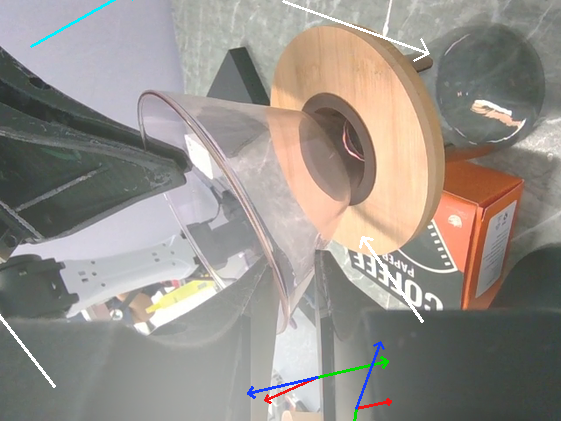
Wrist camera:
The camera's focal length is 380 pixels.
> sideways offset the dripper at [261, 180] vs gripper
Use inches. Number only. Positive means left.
0.5
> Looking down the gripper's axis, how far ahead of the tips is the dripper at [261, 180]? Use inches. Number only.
0.5
